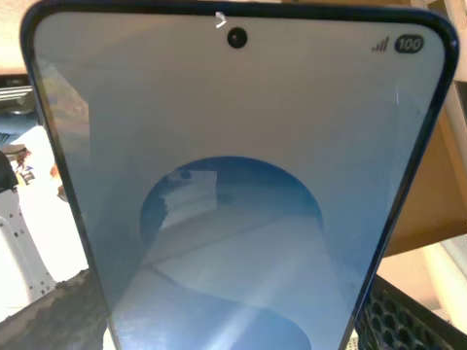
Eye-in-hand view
Input: In this image, is the phone at (236, 194) less than 6.2 centimetres from the tips of the fingers? Answer yes or no.
Output: yes
